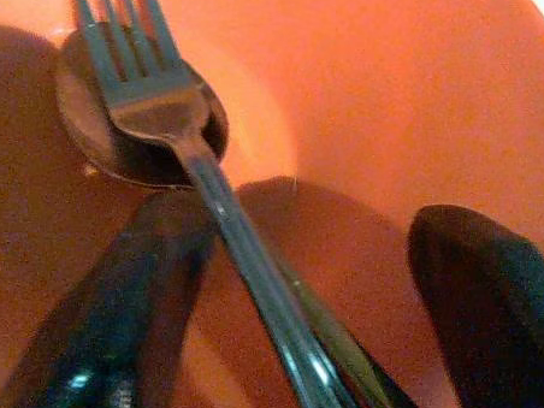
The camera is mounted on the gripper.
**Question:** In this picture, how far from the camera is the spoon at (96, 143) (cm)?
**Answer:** around 12.3 cm

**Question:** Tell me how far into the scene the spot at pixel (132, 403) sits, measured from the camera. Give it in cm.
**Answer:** around 6.2 cm

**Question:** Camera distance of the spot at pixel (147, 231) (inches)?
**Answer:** around 3.1 in

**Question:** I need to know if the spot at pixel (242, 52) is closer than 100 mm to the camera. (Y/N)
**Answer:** N

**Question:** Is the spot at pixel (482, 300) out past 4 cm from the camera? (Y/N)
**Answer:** Y

